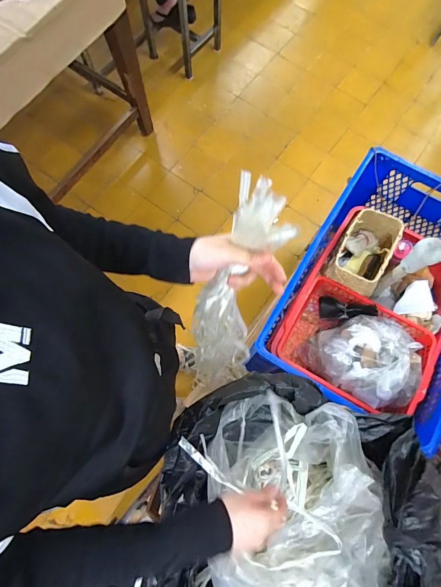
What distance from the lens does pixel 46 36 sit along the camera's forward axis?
3.220 feet

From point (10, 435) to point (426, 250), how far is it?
91.3 centimetres

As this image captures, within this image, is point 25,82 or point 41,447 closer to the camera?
point 41,447

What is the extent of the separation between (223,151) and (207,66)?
1.731 ft

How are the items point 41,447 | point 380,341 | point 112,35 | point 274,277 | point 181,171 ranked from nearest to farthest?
point 41,447 < point 274,277 < point 380,341 < point 112,35 < point 181,171

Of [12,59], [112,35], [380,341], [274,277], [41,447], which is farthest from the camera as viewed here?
[112,35]

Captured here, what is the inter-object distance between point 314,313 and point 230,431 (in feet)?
1.818

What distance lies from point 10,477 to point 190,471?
0.447 metres

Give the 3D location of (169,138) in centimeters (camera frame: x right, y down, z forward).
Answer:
(-26.8, -80.9, 173.4)

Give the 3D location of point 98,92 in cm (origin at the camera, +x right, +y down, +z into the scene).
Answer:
(-63.6, -105.1, 174.0)

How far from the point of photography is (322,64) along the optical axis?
178.1 centimetres

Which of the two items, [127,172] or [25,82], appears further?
[127,172]

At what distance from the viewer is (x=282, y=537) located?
561 mm

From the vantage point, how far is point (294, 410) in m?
0.667

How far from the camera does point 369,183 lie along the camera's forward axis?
115.8 centimetres

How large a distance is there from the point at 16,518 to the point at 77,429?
0.075 meters

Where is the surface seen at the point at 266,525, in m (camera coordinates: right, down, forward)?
(0.058, 0.293, 0.421)

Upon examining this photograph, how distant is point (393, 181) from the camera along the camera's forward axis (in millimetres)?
1093

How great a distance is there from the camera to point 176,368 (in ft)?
1.831

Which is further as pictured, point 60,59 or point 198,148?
point 198,148

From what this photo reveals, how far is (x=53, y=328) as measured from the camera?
0.872 ft

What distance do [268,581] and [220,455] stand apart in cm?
19.8

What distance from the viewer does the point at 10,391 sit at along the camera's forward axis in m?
0.236
